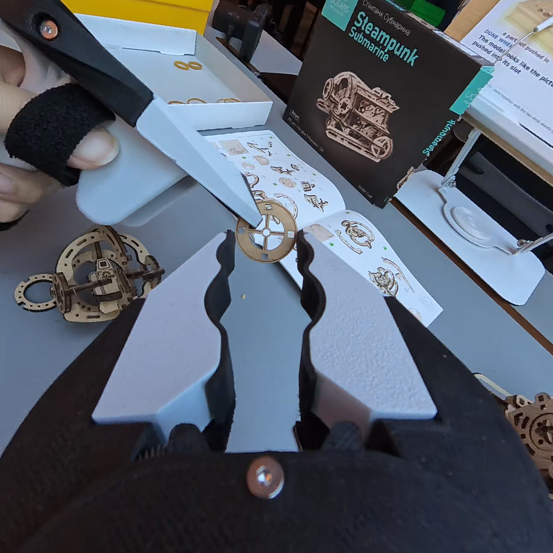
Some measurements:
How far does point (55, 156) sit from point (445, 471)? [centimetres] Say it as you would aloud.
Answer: fifteen centimetres
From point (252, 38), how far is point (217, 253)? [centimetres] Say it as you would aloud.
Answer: fifty-four centimetres
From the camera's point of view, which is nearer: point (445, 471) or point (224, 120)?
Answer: point (445, 471)
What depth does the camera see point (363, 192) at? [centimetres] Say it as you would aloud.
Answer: forty centimetres
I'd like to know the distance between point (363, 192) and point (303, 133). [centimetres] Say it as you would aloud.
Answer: twelve centimetres
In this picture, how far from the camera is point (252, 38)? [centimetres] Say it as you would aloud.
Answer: forty-nine centimetres
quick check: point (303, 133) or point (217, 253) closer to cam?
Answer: point (217, 253)
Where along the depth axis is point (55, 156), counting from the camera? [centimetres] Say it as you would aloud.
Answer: eleven centimetres
